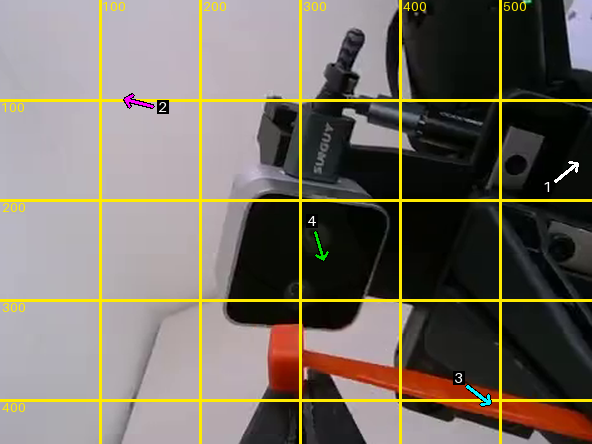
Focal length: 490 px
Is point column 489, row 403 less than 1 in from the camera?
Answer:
No
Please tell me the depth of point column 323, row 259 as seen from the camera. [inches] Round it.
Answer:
5
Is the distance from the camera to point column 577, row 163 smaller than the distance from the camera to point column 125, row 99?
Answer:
Yes
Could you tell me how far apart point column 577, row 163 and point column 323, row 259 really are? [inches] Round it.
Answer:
3
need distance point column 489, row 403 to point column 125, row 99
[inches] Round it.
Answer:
35
